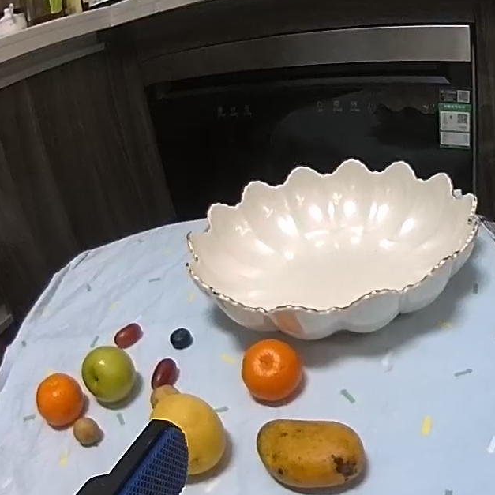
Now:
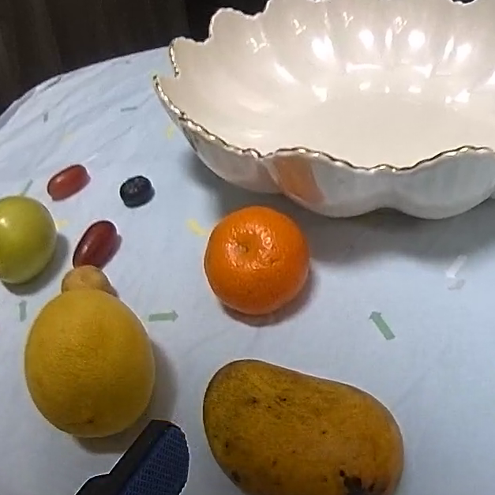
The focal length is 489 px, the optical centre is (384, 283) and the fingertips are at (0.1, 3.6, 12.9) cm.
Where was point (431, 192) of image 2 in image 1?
[362, 317]
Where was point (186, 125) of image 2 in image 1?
[219, 298]
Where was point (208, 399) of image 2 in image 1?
[259, 440]
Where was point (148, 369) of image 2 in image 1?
[222, 431]
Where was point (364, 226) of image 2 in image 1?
[331, 344]
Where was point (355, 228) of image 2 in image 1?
[326, 345]
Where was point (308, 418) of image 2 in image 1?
[312, 435]
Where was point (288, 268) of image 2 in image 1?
[291, 371]
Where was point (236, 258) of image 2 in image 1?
[261, 369]
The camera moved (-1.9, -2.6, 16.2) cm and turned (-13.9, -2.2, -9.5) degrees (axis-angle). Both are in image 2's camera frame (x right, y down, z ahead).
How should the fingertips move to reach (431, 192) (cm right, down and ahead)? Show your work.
In image 1: (362, 317)
Lens distortion: small
Without the rotation = (362, 317) rotated by (13.9, 2.2, 9.5) degrees = (385, 195)
Parallax in x = 385 - 431 = -46 px
Pixels from centre = 385 - 384 = 1 px
Depth = (focal length * move right - pixels from centre * move ahead) / parallax = (489 * (-1.9) - 1 * 16.2) / (-46) = (-929.1 - 16.2) / (-46) = -945.3 / (-46) = 20.6 cm
Right of the camera = (x - centre x) * depth / focal length = (431 - 384) * 20.6 / 489 = 2.0 cm
Down from the camera = (y - centre y) * depth / focal length = (192 - 283) * 20.6 / 489 = -3.8 cm
Offset = (right, down, depth) - fingertips = (2.0, -3.8, 20.6) - (0.1, 3.6, 12.9) = (1.9, -7.4, 7.7) cm
Would closing now pinch that exact spot? no
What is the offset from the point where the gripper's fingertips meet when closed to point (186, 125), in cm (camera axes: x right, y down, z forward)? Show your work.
In image 1: (219, 298)
Lens distortion: too large to triangulate
Depth by eye: about 19.5 cm
Right of the camera: about -8.7 cm
Down from the camera: about -7.0 cm
Offset = (right, down, depth) - fingertips = (-8.7, -7.0, 19.5) - (0.1, 3.6, 12.9) = (-8.8, -10.6, 6.6) cm
Would closing now pinch that exact spot? no
